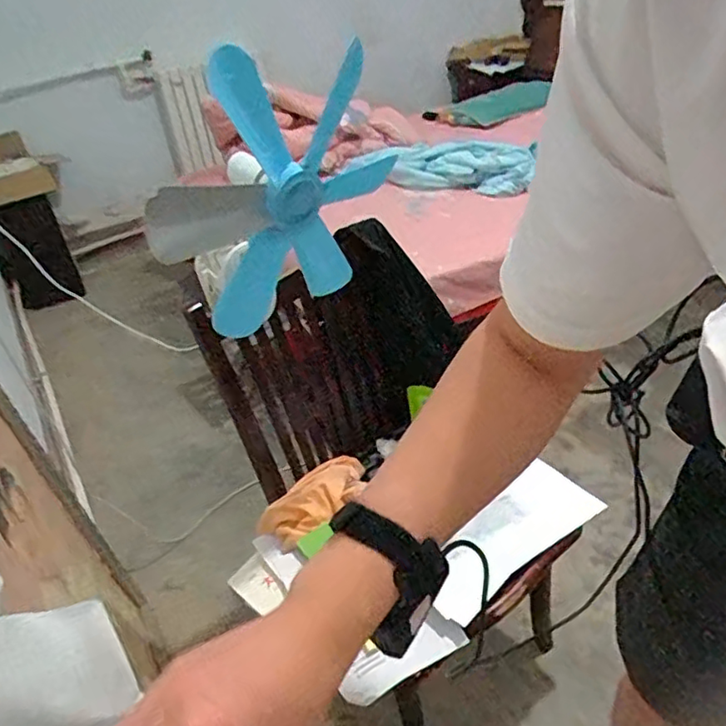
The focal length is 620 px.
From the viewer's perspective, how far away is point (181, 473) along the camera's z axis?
2.065 meters

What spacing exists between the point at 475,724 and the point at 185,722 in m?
1.123

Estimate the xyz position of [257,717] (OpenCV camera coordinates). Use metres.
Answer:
(-0.053, 0.179, 0.314)

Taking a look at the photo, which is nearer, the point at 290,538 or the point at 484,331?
the point at 484,331

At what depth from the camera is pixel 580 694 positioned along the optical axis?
1.331 m

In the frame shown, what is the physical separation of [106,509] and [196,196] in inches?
56.28

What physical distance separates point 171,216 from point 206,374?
1.743 metres

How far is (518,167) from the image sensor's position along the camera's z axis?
225.0 cm

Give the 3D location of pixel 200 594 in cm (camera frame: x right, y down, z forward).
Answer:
(-40.4, 57.5, 153.7)

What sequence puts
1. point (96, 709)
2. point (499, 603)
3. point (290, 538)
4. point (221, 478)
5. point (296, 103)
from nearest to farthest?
point (96, 709) < point (499, 603) < point (290, 538) < point (221, 478) < point (296, 103)

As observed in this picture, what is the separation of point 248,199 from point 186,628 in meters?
1.129

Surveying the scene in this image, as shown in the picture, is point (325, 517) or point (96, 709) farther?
point (325, 517)

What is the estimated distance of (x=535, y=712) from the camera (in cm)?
128.8

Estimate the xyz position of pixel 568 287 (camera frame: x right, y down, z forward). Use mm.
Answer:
(117, -43, 355)

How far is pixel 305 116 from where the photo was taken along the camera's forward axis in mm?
2711

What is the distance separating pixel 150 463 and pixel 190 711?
71.58 inches

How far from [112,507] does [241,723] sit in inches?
68.29

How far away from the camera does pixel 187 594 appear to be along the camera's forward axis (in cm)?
153.6

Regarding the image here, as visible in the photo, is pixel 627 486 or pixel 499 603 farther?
pixel 627 486

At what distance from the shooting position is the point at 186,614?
1.501 meters

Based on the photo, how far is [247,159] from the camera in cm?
90.7

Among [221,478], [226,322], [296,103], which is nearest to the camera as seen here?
[226,322]

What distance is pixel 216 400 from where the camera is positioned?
2.258 m
